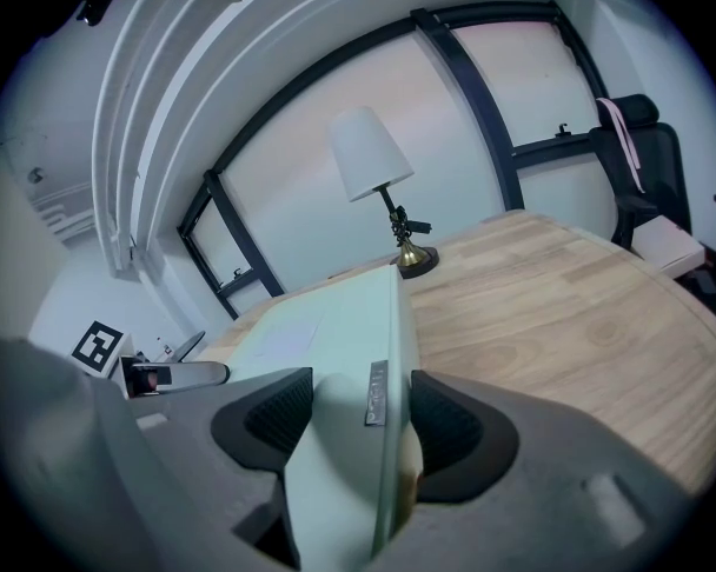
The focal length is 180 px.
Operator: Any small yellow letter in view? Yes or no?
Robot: no
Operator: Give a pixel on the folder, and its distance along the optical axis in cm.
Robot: x=340, y=373, 10.8 cm
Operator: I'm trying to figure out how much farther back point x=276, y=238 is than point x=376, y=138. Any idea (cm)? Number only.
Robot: 87.9
